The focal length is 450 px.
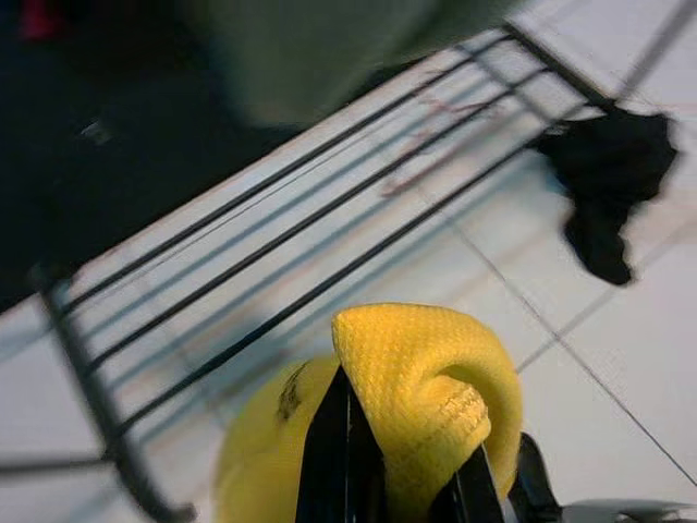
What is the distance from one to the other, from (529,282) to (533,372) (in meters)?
0.16

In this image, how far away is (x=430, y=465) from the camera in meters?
0.07

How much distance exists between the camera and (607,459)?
697 mm

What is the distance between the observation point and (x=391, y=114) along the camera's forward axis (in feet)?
3.17

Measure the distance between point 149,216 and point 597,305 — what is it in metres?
0.87

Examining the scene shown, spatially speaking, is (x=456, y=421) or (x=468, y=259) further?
(x=468, y=259)

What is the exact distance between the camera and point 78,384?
64.9 cm

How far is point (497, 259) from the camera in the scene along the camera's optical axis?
831 millimetres

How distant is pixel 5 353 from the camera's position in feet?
2.55

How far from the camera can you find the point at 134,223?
873 millimetres

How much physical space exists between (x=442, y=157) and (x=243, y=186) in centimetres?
41.6

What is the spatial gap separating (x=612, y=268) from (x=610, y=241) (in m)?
0.05

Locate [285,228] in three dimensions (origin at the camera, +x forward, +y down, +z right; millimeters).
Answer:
(858, -65, -130)

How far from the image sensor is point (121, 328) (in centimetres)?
79.4

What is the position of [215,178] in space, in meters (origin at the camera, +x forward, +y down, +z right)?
(0.909, -0.172, -0.284)

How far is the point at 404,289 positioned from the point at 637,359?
1.368ft

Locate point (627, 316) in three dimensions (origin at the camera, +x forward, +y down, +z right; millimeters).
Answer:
(788, 98, 493)

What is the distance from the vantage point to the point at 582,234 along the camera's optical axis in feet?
2.74

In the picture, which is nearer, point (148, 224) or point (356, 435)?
point (356, 435)
